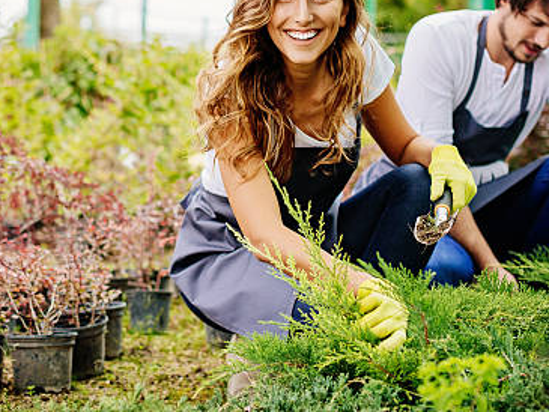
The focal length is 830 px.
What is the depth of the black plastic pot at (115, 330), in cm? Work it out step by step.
Endpoints: (115, 301), (114, 359)
True size: about 19.5 cm
Size in pixels = sqrt((115 - 114)^2 + (359 - 301)^2) = 58 px
Depth = focal length * true size / size in pixels = 830 * 19.5 / 58 = 279.1 cm
